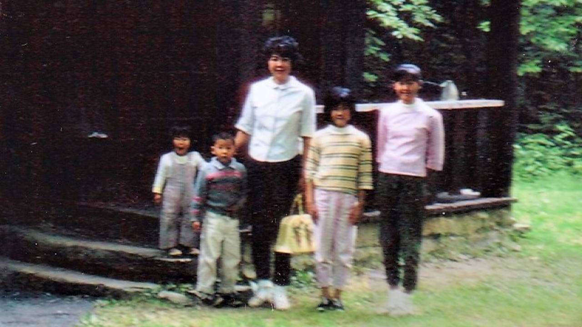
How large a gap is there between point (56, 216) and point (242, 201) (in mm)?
2210

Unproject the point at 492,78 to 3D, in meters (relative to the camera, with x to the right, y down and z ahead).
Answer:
(2.04, -0.86, 8.80)

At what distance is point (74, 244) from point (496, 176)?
14.1ft

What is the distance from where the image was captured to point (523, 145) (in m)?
13.9

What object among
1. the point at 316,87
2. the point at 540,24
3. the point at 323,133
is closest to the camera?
the point at 323,133

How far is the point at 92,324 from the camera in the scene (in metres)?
5.62

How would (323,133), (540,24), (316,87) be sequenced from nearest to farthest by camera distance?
(323,133) < (316,87) < (540,24)

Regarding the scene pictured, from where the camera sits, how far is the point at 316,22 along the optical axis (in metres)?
7.78

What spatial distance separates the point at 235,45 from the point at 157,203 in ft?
5.26

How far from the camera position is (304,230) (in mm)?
5781

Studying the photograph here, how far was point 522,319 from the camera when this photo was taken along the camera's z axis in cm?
587

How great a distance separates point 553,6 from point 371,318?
8.68 metres

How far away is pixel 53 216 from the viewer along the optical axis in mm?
7363

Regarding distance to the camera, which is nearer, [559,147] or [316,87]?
[316,87]

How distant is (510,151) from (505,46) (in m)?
1.05

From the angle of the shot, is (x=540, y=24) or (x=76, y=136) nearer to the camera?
(x=76, y=136)

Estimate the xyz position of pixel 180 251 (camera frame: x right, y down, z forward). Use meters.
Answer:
(-0.81, 0.65, 6.42)

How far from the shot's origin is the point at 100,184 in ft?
26.2

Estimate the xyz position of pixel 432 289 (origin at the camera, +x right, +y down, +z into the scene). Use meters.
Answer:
(1.11, 0.99, 6.84)

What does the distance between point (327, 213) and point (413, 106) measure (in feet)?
3.02

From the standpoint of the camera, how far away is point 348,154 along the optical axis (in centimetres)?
570

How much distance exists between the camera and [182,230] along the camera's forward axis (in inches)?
251

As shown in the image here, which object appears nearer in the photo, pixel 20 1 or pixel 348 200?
pixel 348 200
